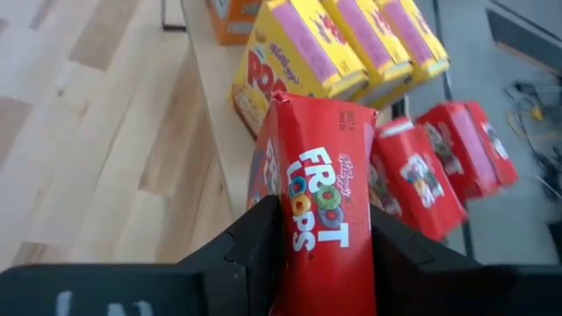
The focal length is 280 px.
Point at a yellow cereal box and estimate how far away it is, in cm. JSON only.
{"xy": [301, 61], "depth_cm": 17.3}
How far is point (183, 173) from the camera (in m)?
0.381
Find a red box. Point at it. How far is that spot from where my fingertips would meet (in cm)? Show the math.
Where the fingertips would meet: pixel (311, 207), depth ~ 10.9 cm
Red box: pixel (471, 153), depth ~ 19.7 cm
Forward = object depth - fingertip depth = 19.7 - 10.9 = 8.8 cm
Right of the fingertips ~ 12.1 cm
Down from the fingertips ~ -2.3 cm
Distance = sqrt(forward**2 + right**2 + down**2) = sqrt(8.8**2 + 12.1**2 + (-2.3)**2) = 15.1 cm
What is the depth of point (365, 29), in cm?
19.2
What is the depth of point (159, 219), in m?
0.353
